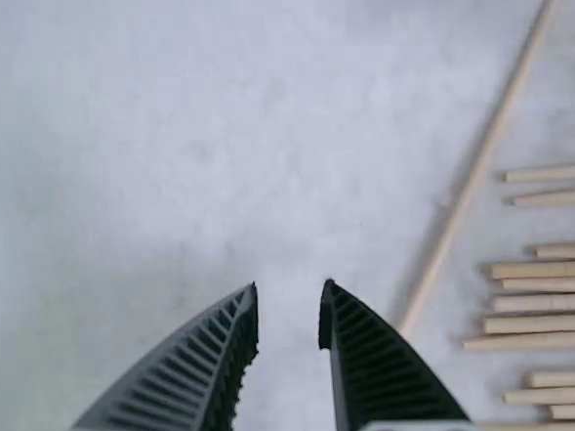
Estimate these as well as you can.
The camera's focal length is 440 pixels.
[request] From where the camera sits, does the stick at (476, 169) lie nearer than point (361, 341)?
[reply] No.
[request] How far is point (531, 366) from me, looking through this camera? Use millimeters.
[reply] The depth is 160 mm.
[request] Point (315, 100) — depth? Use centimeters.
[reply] Estimated at 18.9 cm.
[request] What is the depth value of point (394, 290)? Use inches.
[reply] 6.7 in or so.
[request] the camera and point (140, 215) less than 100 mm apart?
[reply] No.
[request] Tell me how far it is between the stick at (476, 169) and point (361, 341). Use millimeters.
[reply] Straight line: 103 mm.
